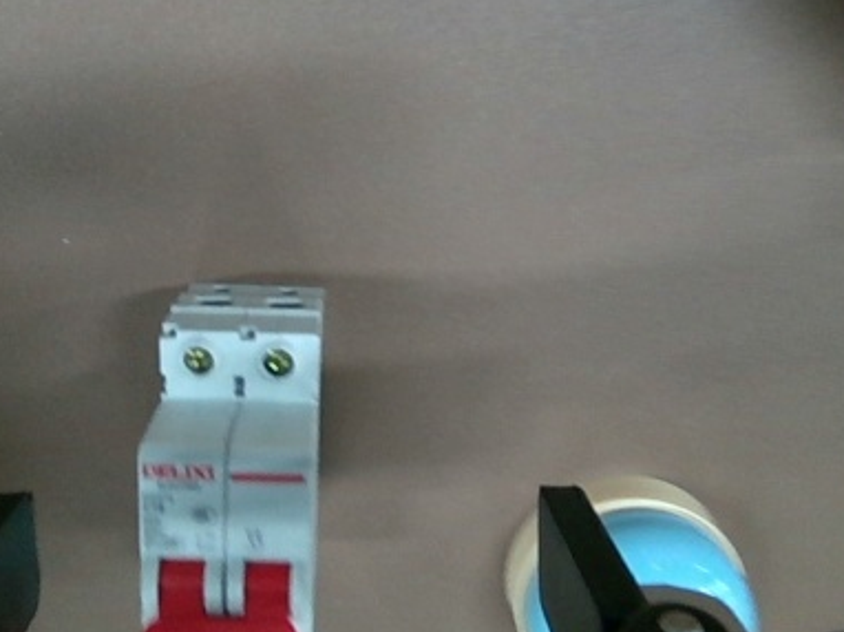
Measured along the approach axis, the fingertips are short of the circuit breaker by 10 mm.
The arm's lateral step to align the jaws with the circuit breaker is 12 mm left.
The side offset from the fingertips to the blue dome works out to 94 mm right.
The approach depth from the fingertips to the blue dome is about 47 mm.
